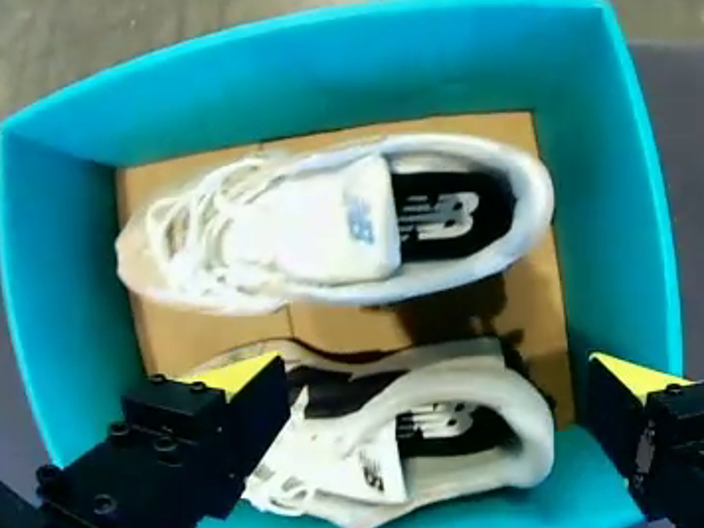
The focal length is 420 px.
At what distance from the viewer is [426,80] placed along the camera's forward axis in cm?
23.0

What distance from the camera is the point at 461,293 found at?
0.300m

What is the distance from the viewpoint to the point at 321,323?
0.313 m

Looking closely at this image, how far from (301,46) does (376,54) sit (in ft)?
0.135

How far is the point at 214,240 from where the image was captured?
22.0cm

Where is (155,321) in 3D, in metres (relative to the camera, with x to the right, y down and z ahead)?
(-0.168, 0.052, 0.324)

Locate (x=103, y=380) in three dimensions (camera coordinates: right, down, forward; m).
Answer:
(-0.195, 0.094, 0.272)

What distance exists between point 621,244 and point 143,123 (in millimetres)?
299

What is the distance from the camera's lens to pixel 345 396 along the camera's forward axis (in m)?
0.242

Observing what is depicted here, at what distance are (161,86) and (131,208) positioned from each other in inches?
6.20

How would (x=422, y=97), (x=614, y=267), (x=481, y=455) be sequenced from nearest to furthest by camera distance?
1. (x=614, y=267)
2. (x=481, y=455)
3. (x=422, y=97)

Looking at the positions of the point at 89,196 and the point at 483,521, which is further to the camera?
the point at 89,196

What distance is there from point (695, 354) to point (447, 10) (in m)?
0.369

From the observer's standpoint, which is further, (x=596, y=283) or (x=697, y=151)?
(x=697, y=151)

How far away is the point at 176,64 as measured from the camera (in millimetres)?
178

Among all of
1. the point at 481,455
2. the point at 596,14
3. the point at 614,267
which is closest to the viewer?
the point at 596,14

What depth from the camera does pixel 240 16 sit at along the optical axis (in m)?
1.091

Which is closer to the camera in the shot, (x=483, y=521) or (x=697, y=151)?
(x=483, y=521)

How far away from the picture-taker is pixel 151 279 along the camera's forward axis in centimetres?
24.5

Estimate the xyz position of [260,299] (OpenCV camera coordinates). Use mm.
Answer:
(-48, 19, 212)

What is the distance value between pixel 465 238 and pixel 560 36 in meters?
0.133

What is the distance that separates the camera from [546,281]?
0.293 m

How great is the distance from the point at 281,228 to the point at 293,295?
0.114 feet
